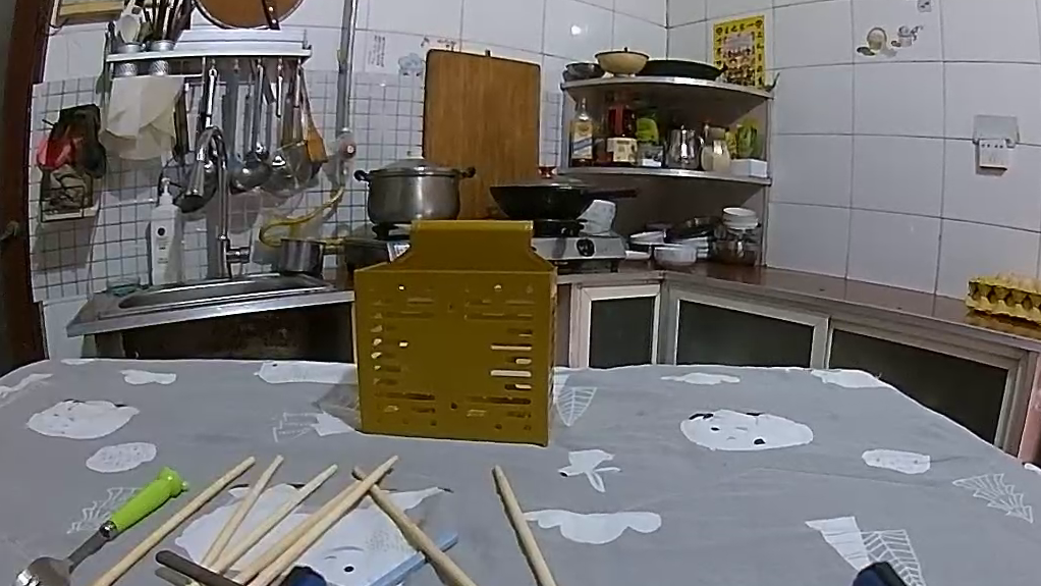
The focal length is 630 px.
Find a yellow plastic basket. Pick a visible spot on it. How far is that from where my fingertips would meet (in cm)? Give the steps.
Where the fingertips would meet: pixel (592, 556), depth ~ 12.9 cm
Yellow plastic basket: pixel (451, 323), depth ~ 45.8 cm
Ahead = object depth - fingertip depth = 45.8 - 12.9 = 32.9 cm
Right of the fingertips ~ -10.2 cm
Down from the fingertips ~ -8.1 cm
Distance = sqrt(ahead**2 + right**2 + down**2) = sqrt(32.9**2 + (-10.2)**2 + (-8.1)**2) = 35.4 cm
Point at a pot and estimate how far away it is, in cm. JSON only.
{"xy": [412, 190], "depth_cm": 147.7}
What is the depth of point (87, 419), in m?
0.441
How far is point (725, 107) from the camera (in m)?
2.097
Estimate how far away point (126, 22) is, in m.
1.113
